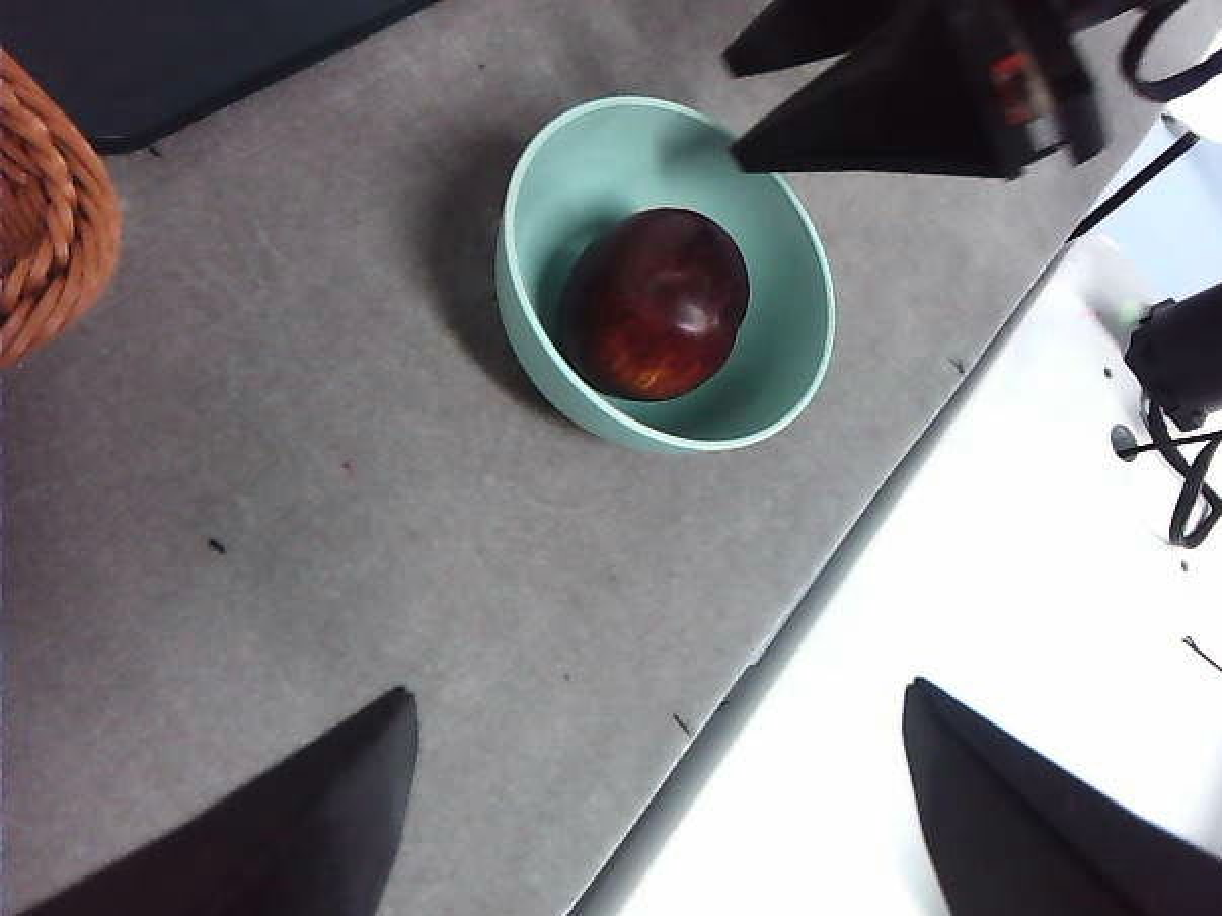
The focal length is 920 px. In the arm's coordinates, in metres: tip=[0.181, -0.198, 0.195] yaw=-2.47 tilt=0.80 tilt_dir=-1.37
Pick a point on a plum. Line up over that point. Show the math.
Plum: pixel (657, 307)
Spot straight below the gripper: (417, 766)
Offset right in the image ≈ 0.051 m
Offset up in the image ≈ 0.135 m
Image right, in the arm's axes = (cos(yaw), sin(yaw)) = (cos(-2.47), sin(-2.47)) = (-0.783, -0.622)
Image up, in the arm's axes = (-sin(yaw), cos(yaw)) = (0.622, -0.783)
Move = offset right × image right + offset up × image up = 0.051 × (-0.783, -0.622) + 0.135 × (0.622, -0.783) = (0.044, -0.137) m
New position = tip + move = (0.181, -0.198) + (0.044, -0.137) = (0.225, -0.335) m
Distance to move = √(0.044² + (-0.137)²) = 0.144 m
Lined up before the move (within 0.02 m)? 0.144 ≥ 0.02, so no
